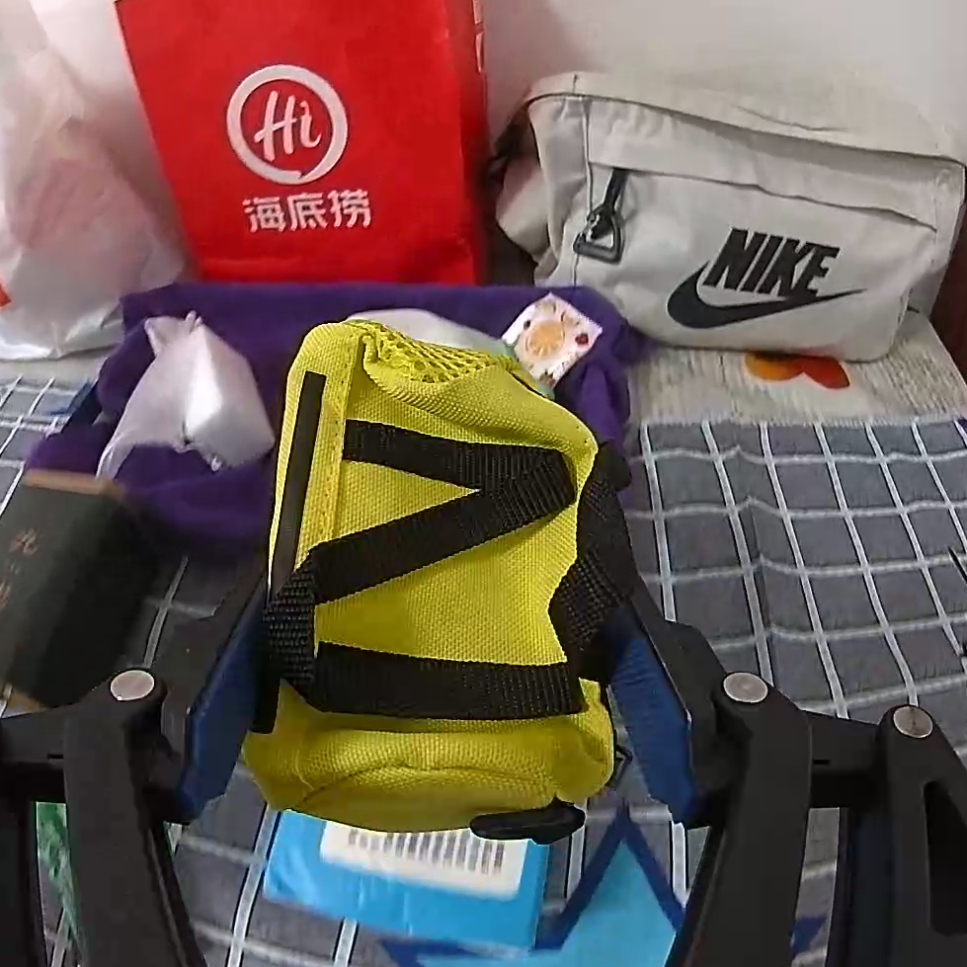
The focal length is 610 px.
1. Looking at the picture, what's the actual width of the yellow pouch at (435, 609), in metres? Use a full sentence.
The yellow pouch at (435, 609) is roughly 0.060 m across.
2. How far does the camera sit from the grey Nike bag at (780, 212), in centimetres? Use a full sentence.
In this image, the depth of the grey Nike bag at (780, 212) is roughly 33.0 cm.
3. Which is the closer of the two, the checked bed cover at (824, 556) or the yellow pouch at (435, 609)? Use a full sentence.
Between the checked bed cover at (824, 556) and the yellow pouch at (435, 609), the one that comes first in depth is the yellow pouch.
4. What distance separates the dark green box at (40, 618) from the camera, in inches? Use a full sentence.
The depth of the dark green box at (40, 618) is 8.5 in.
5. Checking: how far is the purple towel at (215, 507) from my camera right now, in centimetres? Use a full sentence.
The purple towel at (215, 507) appears at a camera distance of 30.5 cm.
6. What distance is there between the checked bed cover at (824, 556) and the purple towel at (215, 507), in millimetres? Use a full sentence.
Going straight from the checked bed cover at (824, 556) to the purple towel at (215, 507) covers 328 mm.
